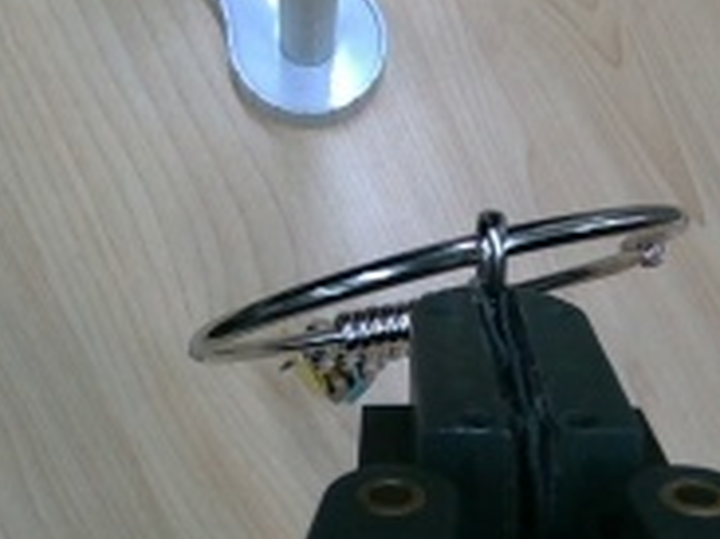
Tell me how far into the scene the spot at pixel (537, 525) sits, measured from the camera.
78 millimeters.
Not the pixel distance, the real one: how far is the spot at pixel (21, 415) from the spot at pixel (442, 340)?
246 millimeters.
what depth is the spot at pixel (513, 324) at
102 millimeters.
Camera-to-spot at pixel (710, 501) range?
70 millimeters.
